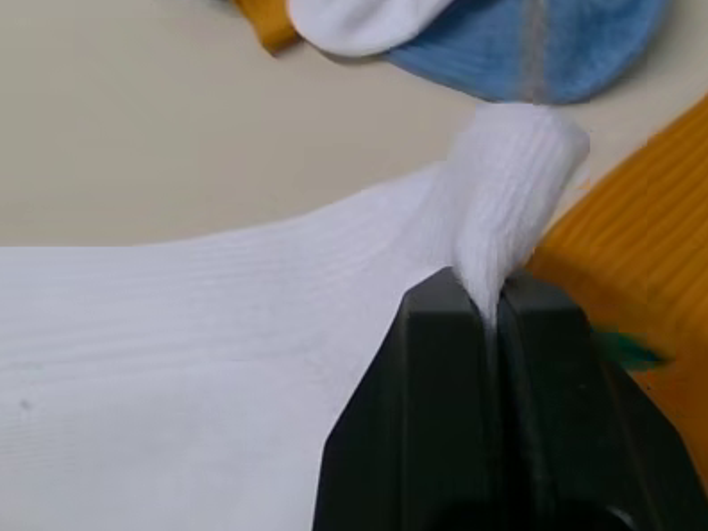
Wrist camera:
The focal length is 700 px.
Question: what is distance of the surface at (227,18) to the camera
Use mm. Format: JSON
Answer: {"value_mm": 260}

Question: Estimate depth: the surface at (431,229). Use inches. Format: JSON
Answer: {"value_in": 4.9}

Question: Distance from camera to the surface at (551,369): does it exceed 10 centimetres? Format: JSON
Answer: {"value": false}

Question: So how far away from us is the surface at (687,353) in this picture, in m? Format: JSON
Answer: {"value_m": 0.134}

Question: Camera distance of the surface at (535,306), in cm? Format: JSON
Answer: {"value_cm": 7.5}

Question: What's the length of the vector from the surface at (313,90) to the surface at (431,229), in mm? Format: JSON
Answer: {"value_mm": 115}

